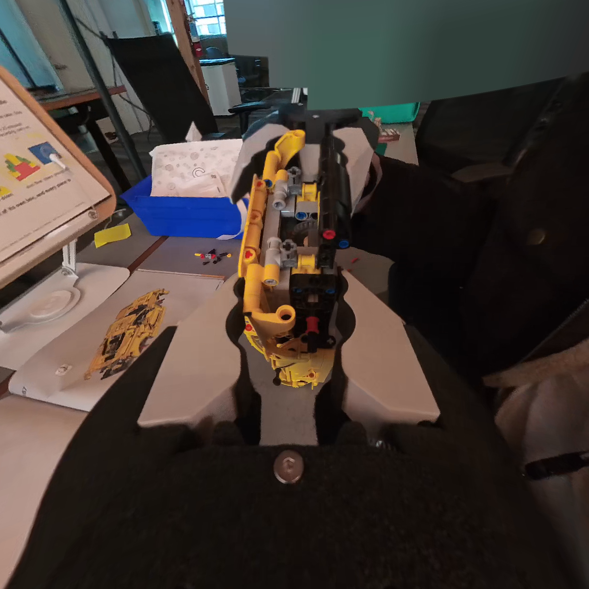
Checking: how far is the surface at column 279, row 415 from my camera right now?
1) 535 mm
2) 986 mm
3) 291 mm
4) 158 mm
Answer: 3
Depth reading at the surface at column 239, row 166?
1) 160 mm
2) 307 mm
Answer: 1
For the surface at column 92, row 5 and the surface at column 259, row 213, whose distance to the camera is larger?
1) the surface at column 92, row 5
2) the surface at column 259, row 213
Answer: 1
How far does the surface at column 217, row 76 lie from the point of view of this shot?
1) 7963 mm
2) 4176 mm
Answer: 2
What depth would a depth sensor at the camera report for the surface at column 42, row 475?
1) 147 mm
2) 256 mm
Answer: 2
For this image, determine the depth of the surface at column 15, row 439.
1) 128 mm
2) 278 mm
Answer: 2
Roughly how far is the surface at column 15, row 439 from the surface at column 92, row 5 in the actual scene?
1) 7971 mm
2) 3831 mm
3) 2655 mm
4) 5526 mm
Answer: 4
